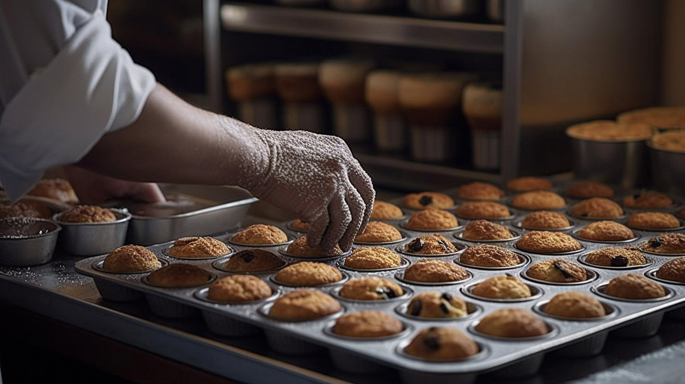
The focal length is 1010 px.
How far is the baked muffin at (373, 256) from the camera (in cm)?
201.0
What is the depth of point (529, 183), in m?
2.730
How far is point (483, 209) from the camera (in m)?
2.480
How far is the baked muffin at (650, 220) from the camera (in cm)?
234.4
